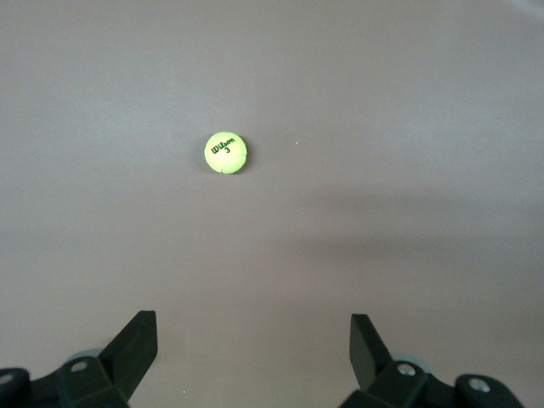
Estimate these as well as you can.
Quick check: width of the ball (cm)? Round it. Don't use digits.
Seven centimetres
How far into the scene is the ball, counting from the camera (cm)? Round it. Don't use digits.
Fifty-three centimetres
